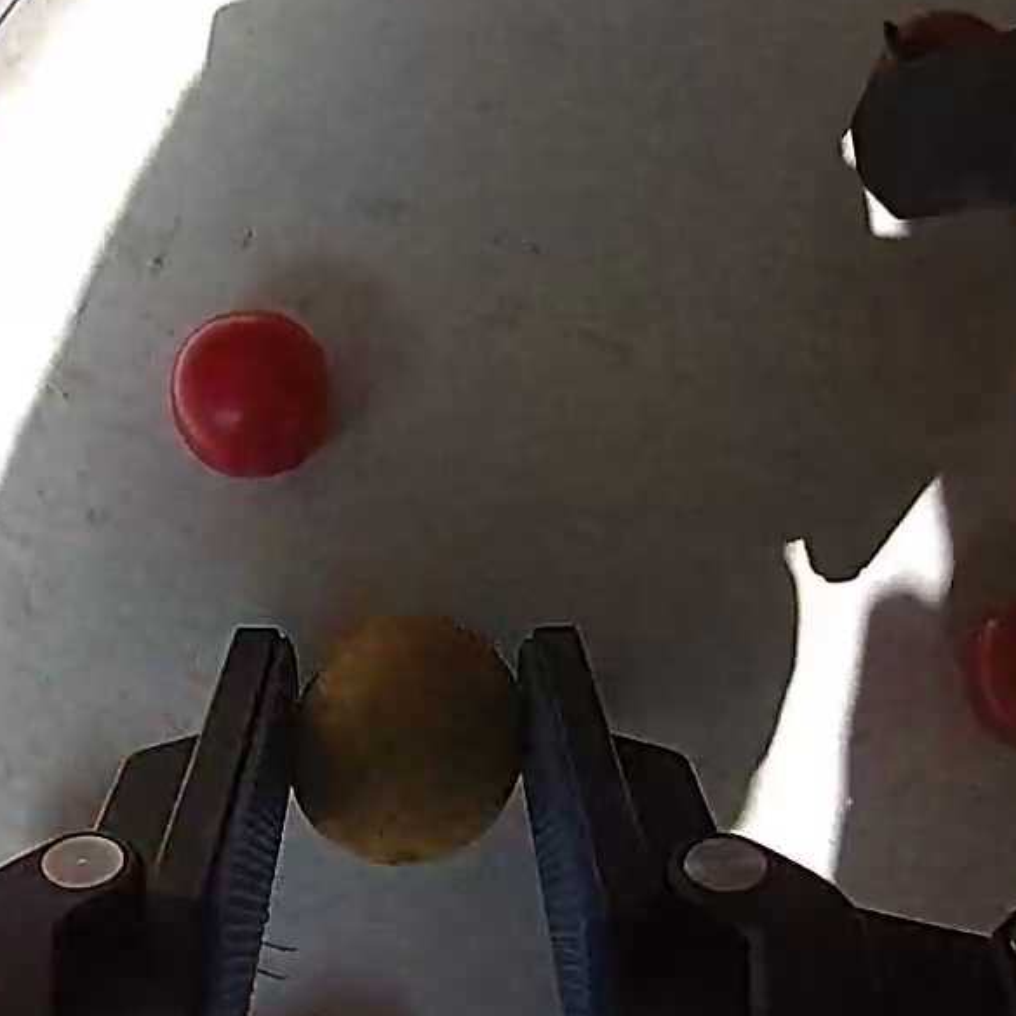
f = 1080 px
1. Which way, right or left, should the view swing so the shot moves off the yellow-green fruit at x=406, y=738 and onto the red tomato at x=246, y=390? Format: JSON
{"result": "left"}
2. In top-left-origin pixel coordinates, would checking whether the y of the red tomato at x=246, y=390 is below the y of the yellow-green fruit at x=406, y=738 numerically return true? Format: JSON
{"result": "yes"}
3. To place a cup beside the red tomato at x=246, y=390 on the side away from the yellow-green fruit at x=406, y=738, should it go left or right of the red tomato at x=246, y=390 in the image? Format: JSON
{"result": "left"}
